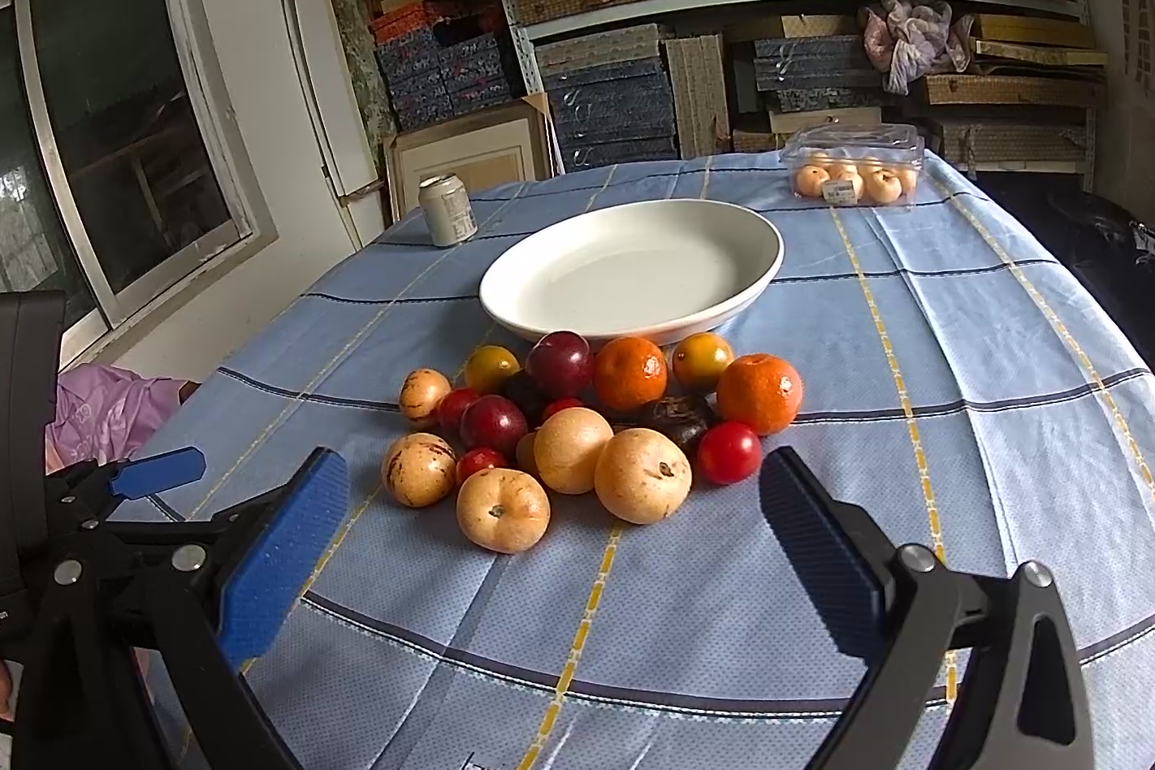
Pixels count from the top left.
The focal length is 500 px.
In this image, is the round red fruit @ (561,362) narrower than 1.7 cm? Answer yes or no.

No.

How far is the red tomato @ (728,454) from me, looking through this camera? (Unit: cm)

As far as I can tell, the red tomato @ (728,454) is 22.4 cm from the camera.

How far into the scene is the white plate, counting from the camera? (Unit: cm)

From the lens, the white plate is about 43.6 cm away.

